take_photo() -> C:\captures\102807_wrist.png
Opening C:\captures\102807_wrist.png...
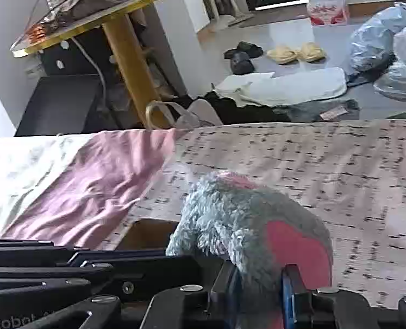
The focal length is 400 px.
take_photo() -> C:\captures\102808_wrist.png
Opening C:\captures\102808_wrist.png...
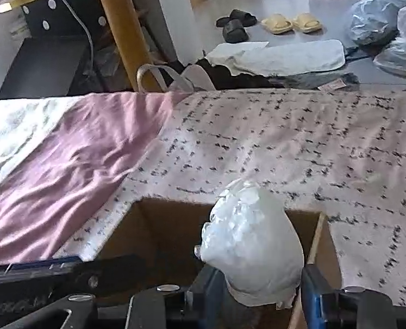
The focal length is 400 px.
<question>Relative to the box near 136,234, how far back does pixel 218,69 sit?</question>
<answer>approx. 115.6 cm</answer>
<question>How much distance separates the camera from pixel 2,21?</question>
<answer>approx. 147.2 cm</answer>
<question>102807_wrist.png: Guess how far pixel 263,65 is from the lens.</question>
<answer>approx. 220.4 cm</answer>
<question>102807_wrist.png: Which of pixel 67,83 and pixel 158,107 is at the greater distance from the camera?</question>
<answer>pixel 67,83</answer>
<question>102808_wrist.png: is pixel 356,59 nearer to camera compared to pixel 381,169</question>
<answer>no</answer>
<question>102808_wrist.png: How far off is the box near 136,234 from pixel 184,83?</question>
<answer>approx. 86.1 cm</answer>
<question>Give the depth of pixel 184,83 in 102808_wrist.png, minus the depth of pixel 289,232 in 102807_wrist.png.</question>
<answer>100.2 cm</answer>
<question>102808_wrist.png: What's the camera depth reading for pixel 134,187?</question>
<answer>approx. 53.6 cm</answer>
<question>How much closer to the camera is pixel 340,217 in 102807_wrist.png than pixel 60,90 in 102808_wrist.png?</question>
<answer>79.1 cm</answer>
